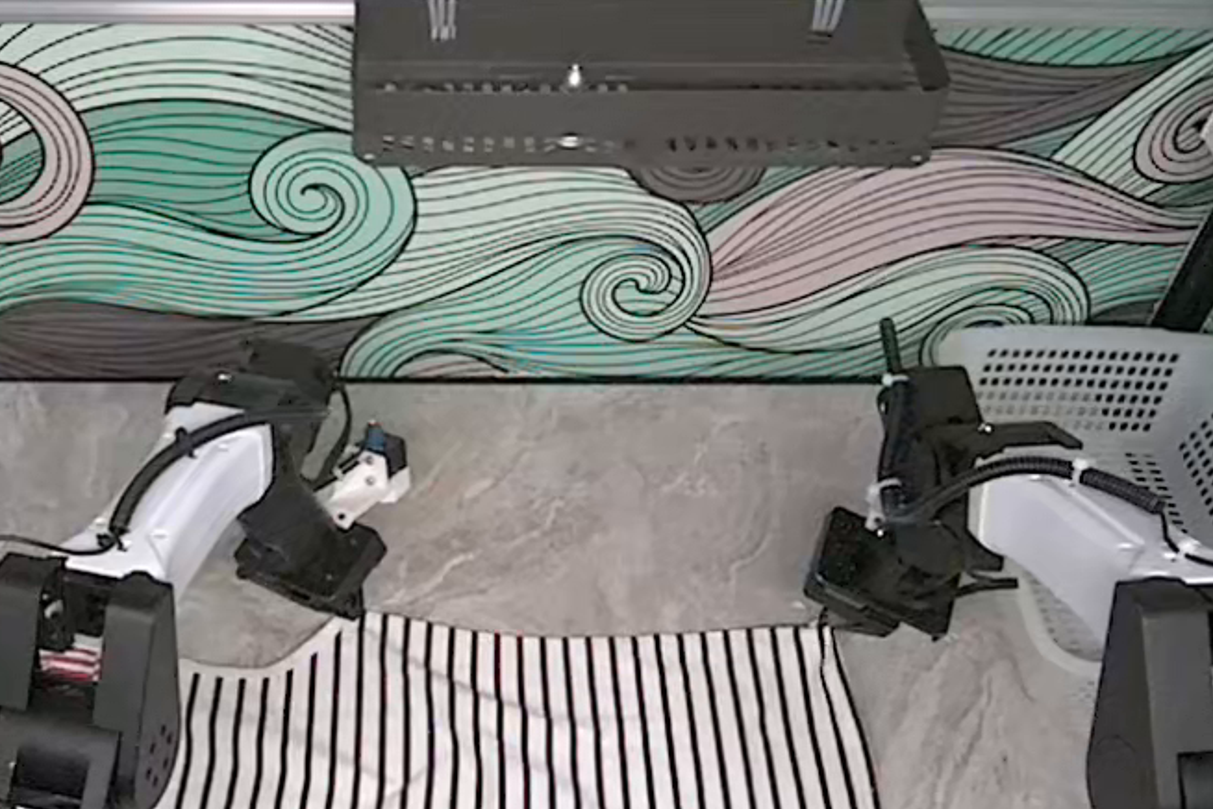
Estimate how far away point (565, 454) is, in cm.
119.0
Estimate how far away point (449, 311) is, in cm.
119.9
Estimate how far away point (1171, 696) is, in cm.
57.9
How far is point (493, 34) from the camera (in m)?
0.967
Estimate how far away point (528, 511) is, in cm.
114.3
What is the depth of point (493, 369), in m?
1.277
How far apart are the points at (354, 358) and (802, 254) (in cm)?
41.2
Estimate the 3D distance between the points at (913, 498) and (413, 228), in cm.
51.5
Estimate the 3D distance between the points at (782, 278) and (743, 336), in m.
0.069
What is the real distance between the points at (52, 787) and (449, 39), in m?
0.582
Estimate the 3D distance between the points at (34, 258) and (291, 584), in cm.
39.9
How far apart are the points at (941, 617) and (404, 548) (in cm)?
42.1
